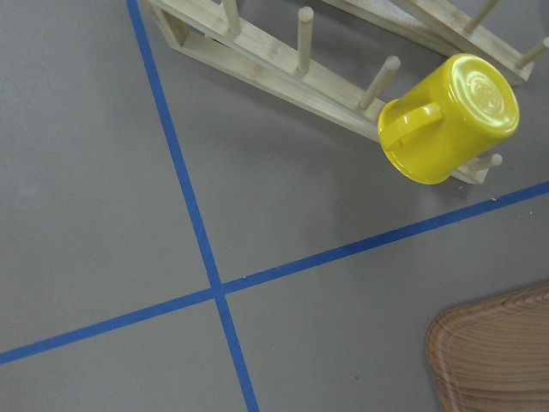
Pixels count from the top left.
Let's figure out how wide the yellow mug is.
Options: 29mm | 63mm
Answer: 63mm
